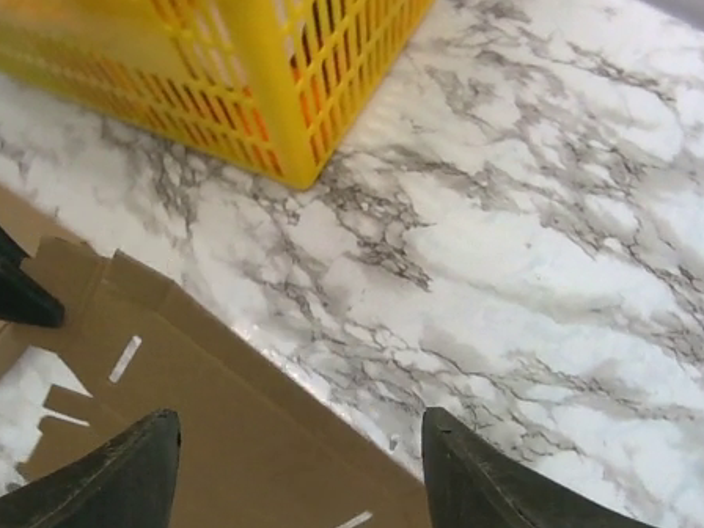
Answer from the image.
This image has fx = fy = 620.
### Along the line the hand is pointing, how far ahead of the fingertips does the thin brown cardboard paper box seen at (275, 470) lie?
1.8 in

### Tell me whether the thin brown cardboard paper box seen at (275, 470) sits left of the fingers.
yes

